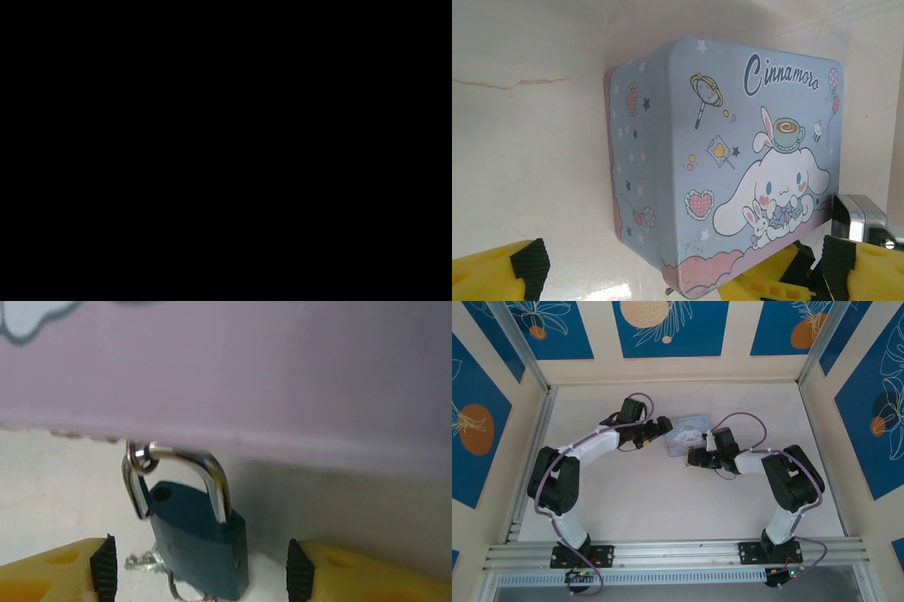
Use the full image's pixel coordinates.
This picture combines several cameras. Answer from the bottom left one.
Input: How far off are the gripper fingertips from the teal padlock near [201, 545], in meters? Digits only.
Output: 0.004
